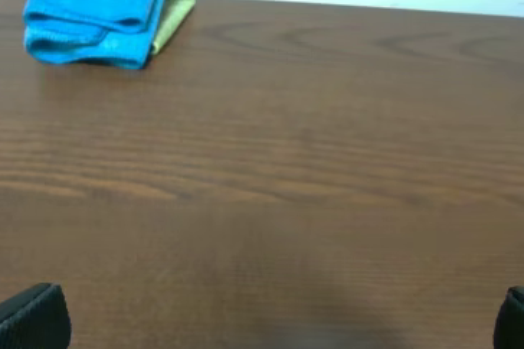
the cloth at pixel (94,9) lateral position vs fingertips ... left by 6.8 inches
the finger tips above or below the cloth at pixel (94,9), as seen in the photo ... below
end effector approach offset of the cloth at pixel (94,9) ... 14.8 inches
